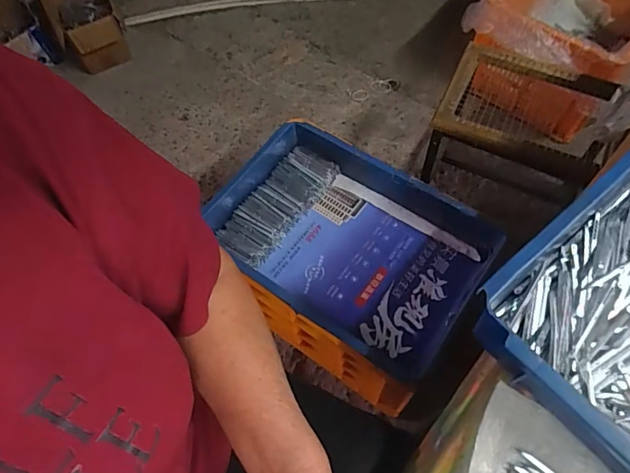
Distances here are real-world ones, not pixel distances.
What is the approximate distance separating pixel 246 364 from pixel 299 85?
3.430ft

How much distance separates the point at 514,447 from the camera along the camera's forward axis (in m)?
0.380

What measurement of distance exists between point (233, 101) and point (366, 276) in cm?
70.8

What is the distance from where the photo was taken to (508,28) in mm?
971

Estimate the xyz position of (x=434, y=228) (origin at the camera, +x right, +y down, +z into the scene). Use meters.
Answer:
(0.198, -0.013, 0.767)

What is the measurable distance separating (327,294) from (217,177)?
509 mm

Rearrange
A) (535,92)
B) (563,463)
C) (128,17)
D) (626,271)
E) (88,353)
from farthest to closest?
(128,17) > (535,92) > (626,271) > (563,463) > (88,353)

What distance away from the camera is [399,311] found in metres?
0.714

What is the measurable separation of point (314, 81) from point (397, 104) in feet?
0.767

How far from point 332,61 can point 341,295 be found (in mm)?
788

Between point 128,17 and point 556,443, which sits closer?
point 556,443

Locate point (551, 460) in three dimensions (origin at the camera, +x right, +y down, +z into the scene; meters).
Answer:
(0.193, 0.183, 0.376)

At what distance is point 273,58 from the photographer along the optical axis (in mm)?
1268

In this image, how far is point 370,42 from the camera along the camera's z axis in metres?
1.277

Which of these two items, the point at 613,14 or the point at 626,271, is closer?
the point at 626,271

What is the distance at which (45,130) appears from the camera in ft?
0.659

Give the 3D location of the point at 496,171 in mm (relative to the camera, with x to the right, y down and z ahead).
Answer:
(413, -148, 1049)

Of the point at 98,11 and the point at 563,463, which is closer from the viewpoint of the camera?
the point at 563,463

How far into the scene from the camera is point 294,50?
1278 mm

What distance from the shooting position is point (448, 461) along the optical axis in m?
0.391

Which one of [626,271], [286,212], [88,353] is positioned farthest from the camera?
[286,212]

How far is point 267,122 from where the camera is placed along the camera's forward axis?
1.191m

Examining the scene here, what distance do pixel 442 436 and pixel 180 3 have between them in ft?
4.275
